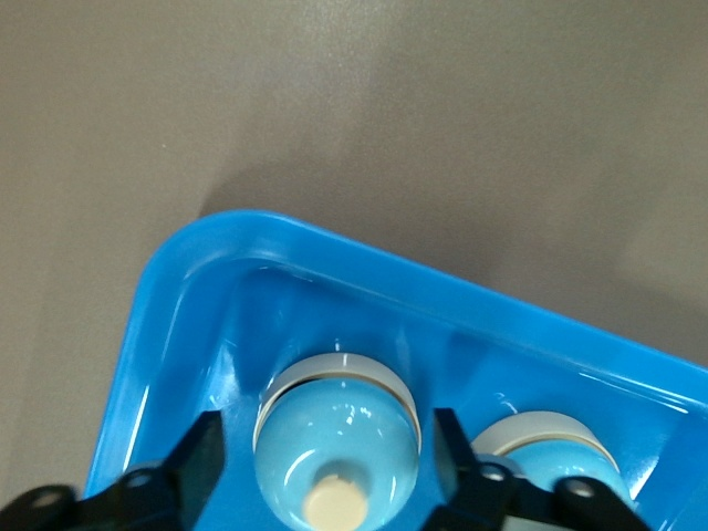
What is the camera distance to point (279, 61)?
0.138 meters

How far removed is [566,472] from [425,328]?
0.231ft

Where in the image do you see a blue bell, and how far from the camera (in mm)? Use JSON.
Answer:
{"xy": [337, 454], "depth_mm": 133}

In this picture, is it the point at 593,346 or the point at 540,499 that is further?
the point at 593,346

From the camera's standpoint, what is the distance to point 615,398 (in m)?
0.175

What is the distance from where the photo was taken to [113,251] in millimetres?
152

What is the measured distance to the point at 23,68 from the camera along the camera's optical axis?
13.6cm

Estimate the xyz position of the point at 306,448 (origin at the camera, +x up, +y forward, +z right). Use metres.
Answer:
(-0.057, 0.135, -0.016)

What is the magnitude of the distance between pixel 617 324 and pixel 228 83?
0.170 metres

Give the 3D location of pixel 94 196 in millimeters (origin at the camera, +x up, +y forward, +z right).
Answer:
(25, 147, -91)

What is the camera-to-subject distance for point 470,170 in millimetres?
150

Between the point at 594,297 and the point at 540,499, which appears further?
the point at 594,297

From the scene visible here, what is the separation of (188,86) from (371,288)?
3.50 inches

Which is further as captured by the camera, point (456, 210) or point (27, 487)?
point (27, 487)

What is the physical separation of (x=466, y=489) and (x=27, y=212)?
16.5cm

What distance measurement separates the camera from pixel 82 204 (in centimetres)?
14.7

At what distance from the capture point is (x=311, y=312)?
15.9cm

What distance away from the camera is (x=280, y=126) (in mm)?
144
